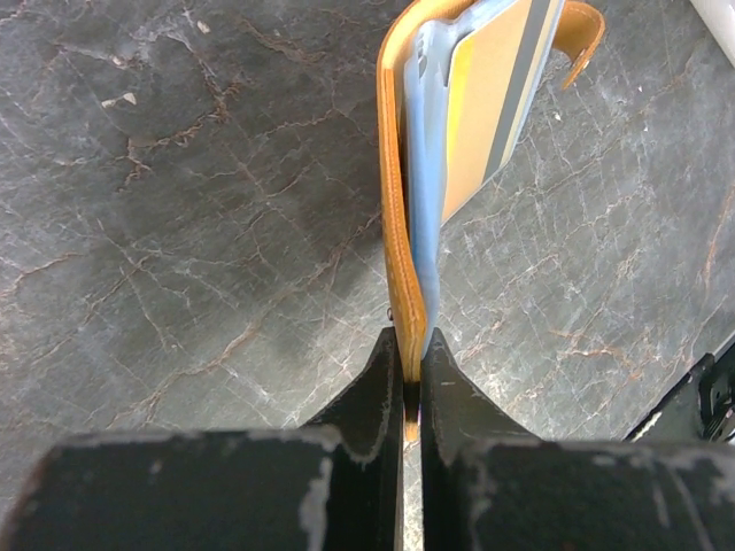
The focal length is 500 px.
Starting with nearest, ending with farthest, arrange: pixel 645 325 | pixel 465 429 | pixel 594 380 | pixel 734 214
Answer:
pixel 465 429
pixel 594 380
pixel 645 325
pixel 734 214

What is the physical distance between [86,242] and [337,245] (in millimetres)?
80

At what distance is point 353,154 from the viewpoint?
0.622 feet

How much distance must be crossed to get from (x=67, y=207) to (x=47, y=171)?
0.034ft

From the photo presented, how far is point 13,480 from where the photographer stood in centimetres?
15.6

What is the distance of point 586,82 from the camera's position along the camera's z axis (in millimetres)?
244

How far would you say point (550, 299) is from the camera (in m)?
0.26

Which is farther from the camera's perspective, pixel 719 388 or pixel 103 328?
pixel 719 388

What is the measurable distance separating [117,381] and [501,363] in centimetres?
16.9

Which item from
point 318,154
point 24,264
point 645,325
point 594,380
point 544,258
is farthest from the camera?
point 645,325

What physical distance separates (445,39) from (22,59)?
0.11m

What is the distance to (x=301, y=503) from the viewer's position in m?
0.03

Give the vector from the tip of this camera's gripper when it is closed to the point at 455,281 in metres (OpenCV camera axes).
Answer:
(0.026, -0.016, 0.076)

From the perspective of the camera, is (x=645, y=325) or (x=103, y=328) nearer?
(x=103, y=328)

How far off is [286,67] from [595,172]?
0.18m

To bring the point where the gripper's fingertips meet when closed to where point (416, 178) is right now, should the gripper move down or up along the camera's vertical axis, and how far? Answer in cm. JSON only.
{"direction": "up", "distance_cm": 4.1}

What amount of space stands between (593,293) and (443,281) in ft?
0.37

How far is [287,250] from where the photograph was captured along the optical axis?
0.18 m

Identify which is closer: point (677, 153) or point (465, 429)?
point (465, 429)

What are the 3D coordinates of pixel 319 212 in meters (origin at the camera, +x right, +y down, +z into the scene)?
(-0.017, -0.023, 0.187)

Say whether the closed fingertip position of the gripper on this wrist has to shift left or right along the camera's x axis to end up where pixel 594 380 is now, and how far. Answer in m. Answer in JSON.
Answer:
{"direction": "right", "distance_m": 0.125}

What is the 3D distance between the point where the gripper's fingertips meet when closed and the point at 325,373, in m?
0.06

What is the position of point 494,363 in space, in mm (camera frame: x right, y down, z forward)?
(64, 44, 246)

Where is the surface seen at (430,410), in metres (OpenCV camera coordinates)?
(0.011, 0.023, 0.086)

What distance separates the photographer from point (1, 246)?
0.475ft

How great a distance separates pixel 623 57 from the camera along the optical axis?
0.26m

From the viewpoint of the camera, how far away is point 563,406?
11.05 inches
